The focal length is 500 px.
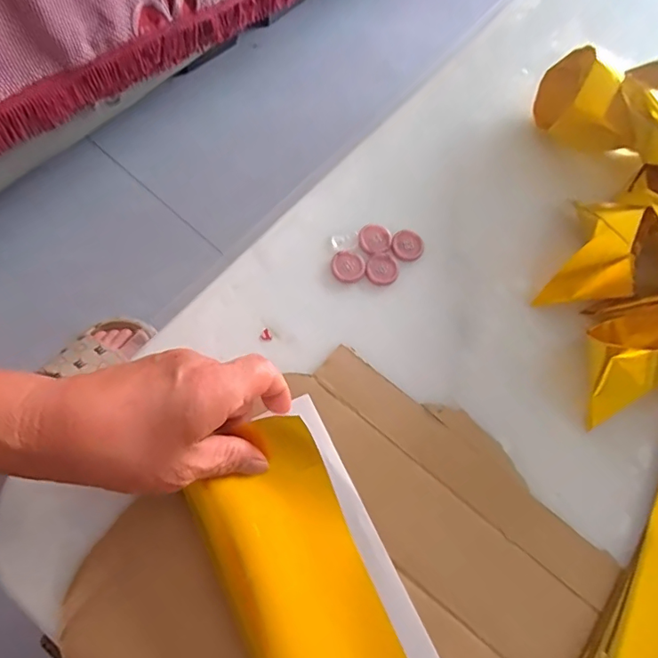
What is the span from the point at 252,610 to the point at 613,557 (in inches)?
9.30

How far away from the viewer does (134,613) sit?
28.7 centimetres

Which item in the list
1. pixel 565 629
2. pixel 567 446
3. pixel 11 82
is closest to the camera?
pixel 565 629

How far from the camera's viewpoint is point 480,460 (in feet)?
1.104

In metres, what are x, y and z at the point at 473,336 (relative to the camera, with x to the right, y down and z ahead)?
(0.109, 0.006, 0.376)

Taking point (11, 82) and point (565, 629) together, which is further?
point (11, 82)

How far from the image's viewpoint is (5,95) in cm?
63.4

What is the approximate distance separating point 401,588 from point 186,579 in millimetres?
134

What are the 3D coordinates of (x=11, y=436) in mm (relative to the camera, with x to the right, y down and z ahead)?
(-137, 46, 212)

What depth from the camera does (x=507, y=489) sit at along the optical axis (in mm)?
327

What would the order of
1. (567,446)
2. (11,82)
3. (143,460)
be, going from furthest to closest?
(11,82), (567,446), (143,460)

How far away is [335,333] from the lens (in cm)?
35.8

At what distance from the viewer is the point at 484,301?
1.271 ft

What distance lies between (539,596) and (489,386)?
0.456 feet

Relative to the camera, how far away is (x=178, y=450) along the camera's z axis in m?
0.235

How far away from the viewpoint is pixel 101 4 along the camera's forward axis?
63.4 centimetres

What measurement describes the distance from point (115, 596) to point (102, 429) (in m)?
0.132

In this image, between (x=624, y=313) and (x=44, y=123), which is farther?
(x=44, y=123)

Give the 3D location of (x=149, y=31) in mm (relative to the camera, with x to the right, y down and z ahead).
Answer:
(-254, -420, 731)

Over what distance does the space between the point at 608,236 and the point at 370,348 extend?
0.590ft

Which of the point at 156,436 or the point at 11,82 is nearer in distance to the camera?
the point at 156,436

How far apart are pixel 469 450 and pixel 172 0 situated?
741mm

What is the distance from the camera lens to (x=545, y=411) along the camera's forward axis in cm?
35.7
